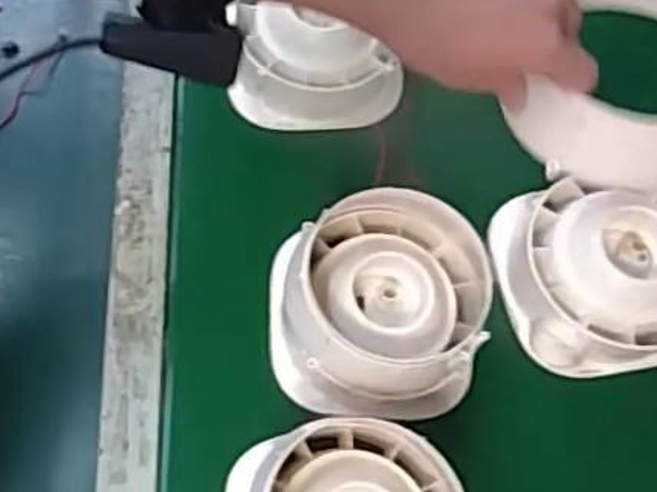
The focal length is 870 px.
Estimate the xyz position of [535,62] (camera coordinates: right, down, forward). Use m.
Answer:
(0.097, -0.089, 0.443)

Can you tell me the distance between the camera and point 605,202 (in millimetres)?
639

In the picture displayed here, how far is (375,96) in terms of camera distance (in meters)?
0.682

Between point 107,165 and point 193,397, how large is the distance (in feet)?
1.033

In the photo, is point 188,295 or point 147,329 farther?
point 188,295

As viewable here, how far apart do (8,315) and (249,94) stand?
246mm

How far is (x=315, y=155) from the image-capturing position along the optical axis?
2.645ft

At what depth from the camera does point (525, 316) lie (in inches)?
25.60

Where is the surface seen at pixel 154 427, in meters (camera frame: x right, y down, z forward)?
(-0.117, 0.123, 0.579)

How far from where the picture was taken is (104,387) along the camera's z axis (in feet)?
1.889

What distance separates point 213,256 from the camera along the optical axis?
84.3 centimetres

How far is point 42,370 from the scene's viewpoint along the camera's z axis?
1.951ft

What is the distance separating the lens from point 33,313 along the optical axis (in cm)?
60.3

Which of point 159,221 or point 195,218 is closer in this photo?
point 159,221

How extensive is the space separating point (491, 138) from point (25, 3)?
16.39 inches

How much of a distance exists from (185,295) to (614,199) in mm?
405

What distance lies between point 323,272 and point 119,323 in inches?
5.72

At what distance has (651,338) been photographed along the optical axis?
2.045ft

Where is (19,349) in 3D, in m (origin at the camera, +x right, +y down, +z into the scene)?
(-0.220, 0.074, 0.597)

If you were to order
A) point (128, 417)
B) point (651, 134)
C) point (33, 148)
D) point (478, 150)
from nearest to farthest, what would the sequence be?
point (651, 134)
point (128, 417)
point (33, 148)
point (478, 150)

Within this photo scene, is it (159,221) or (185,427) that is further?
(185,427)

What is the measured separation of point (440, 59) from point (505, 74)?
35mm

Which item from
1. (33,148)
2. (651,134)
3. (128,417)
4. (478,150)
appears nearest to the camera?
(651,134)
